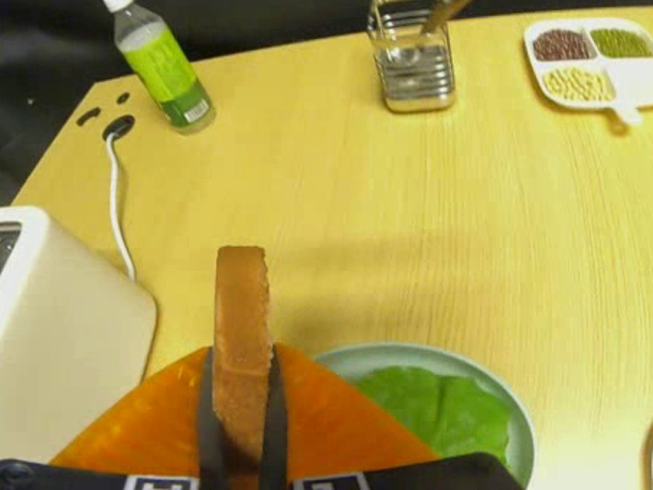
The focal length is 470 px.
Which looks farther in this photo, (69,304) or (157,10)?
(157,10)

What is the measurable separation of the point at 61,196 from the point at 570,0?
0.769 m

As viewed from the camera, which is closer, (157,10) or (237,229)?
(237,229)

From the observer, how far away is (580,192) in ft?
1.172

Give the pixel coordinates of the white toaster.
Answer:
[12, 339]

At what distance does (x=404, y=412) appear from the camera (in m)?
0.283

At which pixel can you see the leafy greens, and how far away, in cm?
(444, 411), 27.7 cm

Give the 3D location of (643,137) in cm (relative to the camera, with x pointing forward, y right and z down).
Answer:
(35.8, 30.1, -9.3)

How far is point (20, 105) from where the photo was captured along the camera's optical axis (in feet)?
2.610

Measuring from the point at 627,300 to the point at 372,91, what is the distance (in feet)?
1.196

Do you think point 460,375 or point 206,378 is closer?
point 206,378

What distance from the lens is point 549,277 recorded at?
1.080 feet

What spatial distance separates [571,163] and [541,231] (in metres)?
0.084

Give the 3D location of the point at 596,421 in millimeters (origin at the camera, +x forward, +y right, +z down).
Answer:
(261, 186, 145)

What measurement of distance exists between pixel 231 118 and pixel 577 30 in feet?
1.447

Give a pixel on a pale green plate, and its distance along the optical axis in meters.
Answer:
(516, 425), 0.261 meters

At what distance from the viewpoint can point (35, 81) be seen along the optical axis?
75.7 cm

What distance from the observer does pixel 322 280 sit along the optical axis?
0.383 metres

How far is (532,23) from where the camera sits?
46.5 cm

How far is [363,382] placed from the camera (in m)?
0.301
